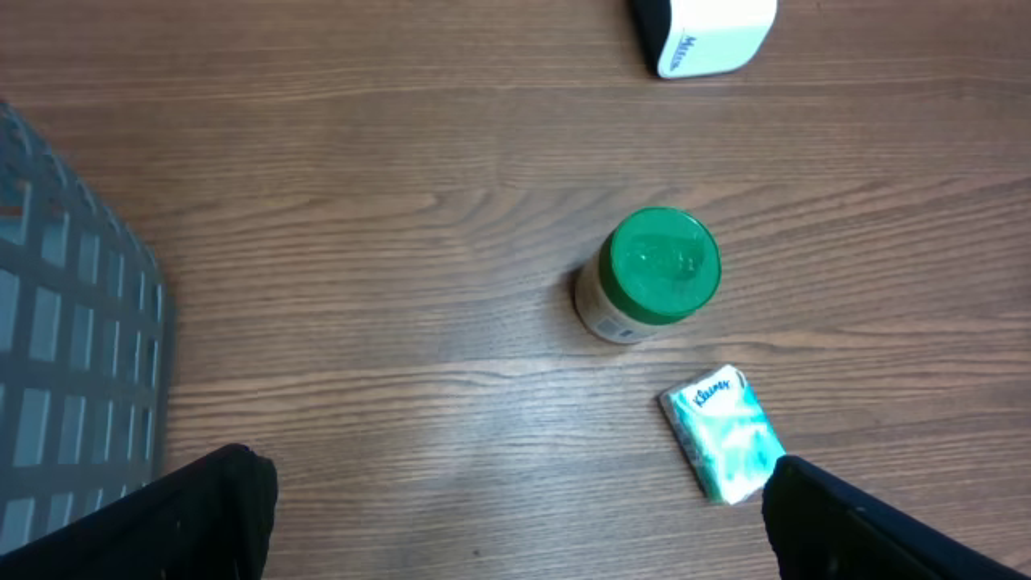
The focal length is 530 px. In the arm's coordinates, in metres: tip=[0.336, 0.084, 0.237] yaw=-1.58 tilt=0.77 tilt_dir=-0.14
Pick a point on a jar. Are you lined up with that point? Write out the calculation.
Jar: pixel (650, 276)
Where the gripper would land if lowered vertically: (464, 460)
Error right in the picture ≈ 0.094 m
Error up in the picture ≈ 0.098 m
Picture right, in the arm's axes = (cos(yaw), sin(yaw)) = (cos(-1.58), sin(-1.58)) = (-0.009, -1.000)
Picture up, in the arm's axes = (-sin(yaw), cos(yaw)) = (1.000, -0.009)
Move = error right × picture right + error up × picture up = 0.094 × (-0.009, -1.000) + 0.098 × (1.000, -0.009) = (0.097, -0.095) m
Target = tip + move = (0.336, 0.084) + (0.097, -0.095) = (0.433, -0.011) m
Length of the move = √(0.097² + (-0.095)²) = 0.136 m
Lined up (within 0.02 m)? 0.136 ≥ 0.02, so no
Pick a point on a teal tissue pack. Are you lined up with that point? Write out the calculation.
Teal tissue pack: pixel (728, 440)
Where the gripper would land if lowered vertically: (464, 460)
Error right in the picture ≈ 0.162 m
Error up in the picture ≈ 0.012 m
Picture right, in the arm's axes = (cos(yaw), sin(yaw)) = (cos(-1.58), sin(-1.58)) = (-0.009, -1.000)
Picture up, in the arm's axes = (-sin(yaw), cos(yaw)) = (1.000, -0.009)
Move = error right × picture right + error up × picture up = 0.162 × (-0.009, -1.000) + 0.012 × (1.000, -0.009) = (0.011, -0.162) m
Target = tip + move = (0.336, 0.084) + (0.011, -0.162) = (0.347, -0.078) m
Length of the move = √(0.011² + (-0.162)²) = 0.162 m
Lined up (within 0.02 m)? 0.162 ≥ 0.02, so no
